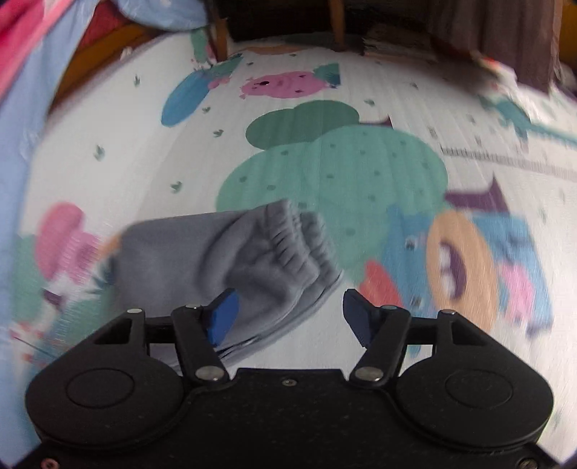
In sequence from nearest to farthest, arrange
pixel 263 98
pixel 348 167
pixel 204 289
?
pixel 204 289 < pixel 348 167 < pixel 263 98

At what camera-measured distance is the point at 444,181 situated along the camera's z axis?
351 mm

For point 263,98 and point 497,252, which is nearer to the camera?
point 497,252

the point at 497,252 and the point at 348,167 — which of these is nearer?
the point at 497,252

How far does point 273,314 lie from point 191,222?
0.146 metres

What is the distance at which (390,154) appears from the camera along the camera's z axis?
390mm

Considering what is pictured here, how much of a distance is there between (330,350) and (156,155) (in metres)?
0.430

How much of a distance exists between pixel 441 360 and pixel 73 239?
0.389 meters

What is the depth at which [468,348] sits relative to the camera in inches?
2.46

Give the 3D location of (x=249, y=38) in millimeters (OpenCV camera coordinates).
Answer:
(-149, -744, 803)

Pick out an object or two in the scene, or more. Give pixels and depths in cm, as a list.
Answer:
- folded grey garment (231, 252): 27.7 cm

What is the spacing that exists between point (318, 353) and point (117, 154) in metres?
0.399

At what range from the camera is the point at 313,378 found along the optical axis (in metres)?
0.061

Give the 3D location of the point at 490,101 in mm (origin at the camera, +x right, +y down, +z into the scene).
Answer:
(516, -345, 474)

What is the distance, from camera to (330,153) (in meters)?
0.404

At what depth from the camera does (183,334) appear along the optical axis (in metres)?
0.079

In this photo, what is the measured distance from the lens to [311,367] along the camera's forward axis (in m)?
0.245

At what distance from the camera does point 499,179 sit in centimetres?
34.2
